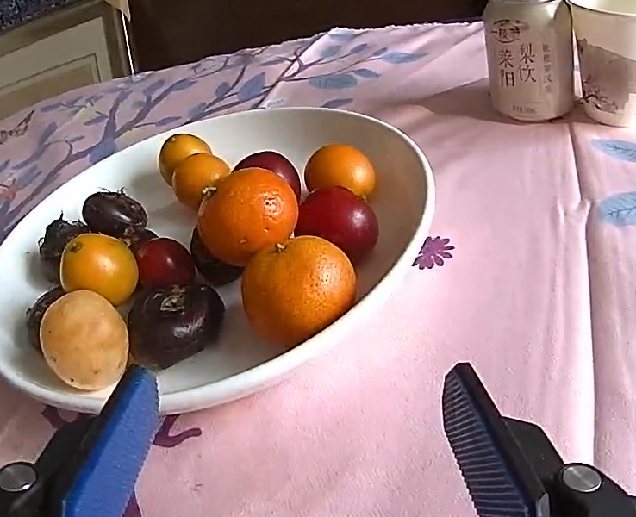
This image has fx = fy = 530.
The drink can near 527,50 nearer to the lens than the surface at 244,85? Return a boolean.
True

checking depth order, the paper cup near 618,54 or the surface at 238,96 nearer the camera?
The paper cup near 618,54.

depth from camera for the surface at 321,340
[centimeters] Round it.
~18 centimeters.

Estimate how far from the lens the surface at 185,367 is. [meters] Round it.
~0.22 meters.

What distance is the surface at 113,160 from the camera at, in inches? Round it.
~14 inches.

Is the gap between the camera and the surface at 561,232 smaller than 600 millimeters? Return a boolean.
True

